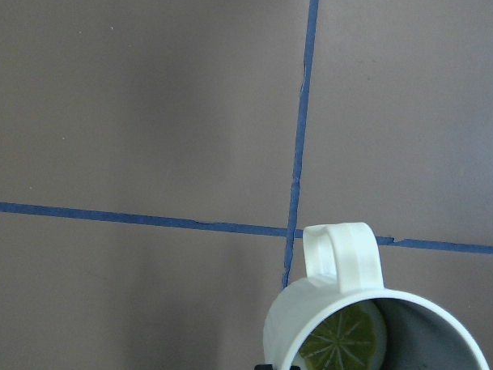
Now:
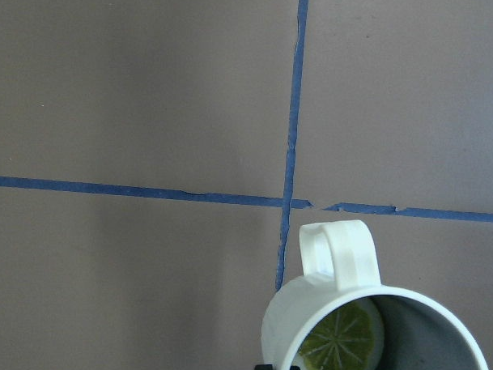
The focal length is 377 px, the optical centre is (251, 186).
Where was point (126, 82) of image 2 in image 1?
[143, 118]
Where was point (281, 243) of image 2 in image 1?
[285, 271]
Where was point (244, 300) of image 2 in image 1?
[248, 326]
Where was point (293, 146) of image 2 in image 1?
[298, 180]
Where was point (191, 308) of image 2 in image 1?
[197, 333]
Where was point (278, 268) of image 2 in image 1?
hidden
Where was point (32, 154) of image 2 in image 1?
[52, 183]
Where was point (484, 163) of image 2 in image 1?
[477, 198]
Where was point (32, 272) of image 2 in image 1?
[47, 295]
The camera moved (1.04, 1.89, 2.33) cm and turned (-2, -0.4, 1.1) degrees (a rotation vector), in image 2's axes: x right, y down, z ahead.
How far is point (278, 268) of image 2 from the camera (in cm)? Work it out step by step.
Match in image 1: hidden, so can't triangulate
Depth ≈ 40.9 cm
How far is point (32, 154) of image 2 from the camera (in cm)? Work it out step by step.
Match in image 1: (52, 183)
Lens distortion: small
Without the rotation = (52, 183) rotated by (2, 0.4, -1.1) degrees = (55, 174)
Shift in x = 55 - 32 = 23 px
Pixels from centre = 55 - 251 = -196 px
Depth = (focal length * move right - pixels from centre * move ahead) / shift = (377 * 1.04 - (-196) * 2.33) / 23 = (392.08 - (-456.68)) / 23 = 848.76 / 23 = 36.9 cm
